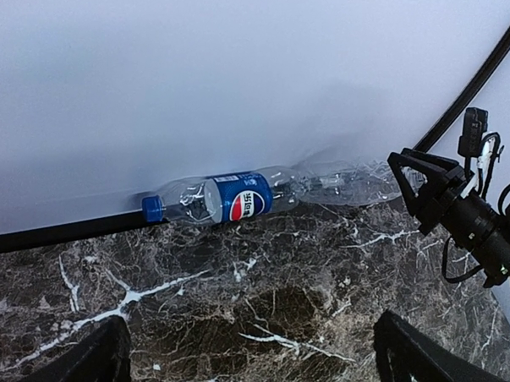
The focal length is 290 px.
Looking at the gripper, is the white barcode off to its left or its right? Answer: left
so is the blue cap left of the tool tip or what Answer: yes
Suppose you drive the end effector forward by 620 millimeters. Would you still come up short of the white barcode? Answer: no
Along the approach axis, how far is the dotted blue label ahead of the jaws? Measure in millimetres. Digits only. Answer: 283
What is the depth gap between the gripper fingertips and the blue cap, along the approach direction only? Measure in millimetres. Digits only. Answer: 234
